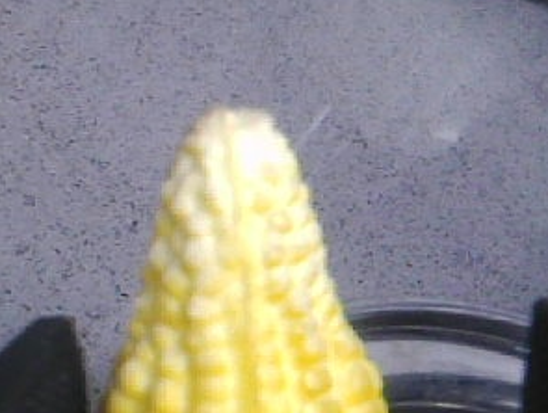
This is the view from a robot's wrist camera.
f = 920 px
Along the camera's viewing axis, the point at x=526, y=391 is 11.7 centimeters out.
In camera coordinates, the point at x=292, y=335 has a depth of 10.5 centimeters.
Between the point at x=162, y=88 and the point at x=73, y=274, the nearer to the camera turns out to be the point at x=73, y=274.
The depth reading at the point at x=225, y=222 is 10.4 centimeters.
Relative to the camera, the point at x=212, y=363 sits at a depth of 10.3 centimeters.
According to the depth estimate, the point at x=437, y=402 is 17.7 centimeters from the camera.
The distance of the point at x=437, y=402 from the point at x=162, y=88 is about 25.0 centimeters.
